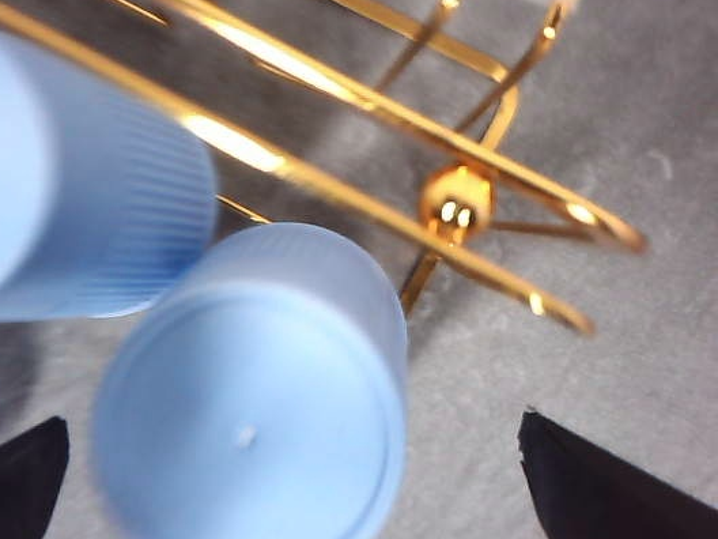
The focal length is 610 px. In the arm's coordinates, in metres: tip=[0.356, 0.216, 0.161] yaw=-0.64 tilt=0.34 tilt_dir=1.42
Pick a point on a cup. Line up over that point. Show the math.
Cup: pixel (250, 432)
Where the gripper would land: (298, 435)
Gap right in the picture ≈ -0.006 m
Gap up in the picture ≈ 0.005 m
Picture right, in the arm's axes = (cos(yaw), sin(yaw)) = (cos(-0.64), sin(-0.64)) = (0.802, -0.597)
Picture up, in the arm's axes = (-sin(yaw), cos(yaw)) = (0.597, 0.802)
Move = gap right × picture right + gap up × picture up = -0.006 × (0.802, -0.597) + 0.005 × (0.597, 0.802) = (-0.002, 0.008) m
Target = tip + move = (0.356, 0.216) + (-0.002, 0.008) = (0.354, 0.224) m
Length of the move = √((-0.002)² + 0.008²) = 0.008 m
Lined up already (within 0.02 m)? 0.008 < 0.02, so yes
